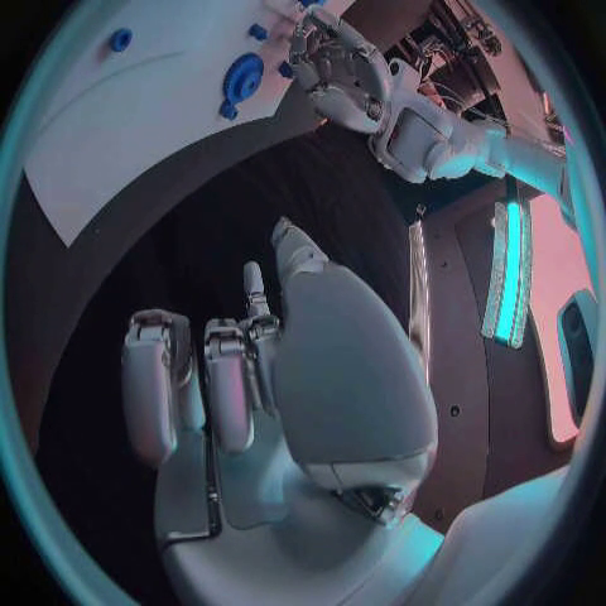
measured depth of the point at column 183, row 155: 7.1 inches.
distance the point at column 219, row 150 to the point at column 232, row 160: 2.7 inches.
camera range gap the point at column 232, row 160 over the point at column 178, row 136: 6.7 inches.
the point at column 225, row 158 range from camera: 11.0 inches.
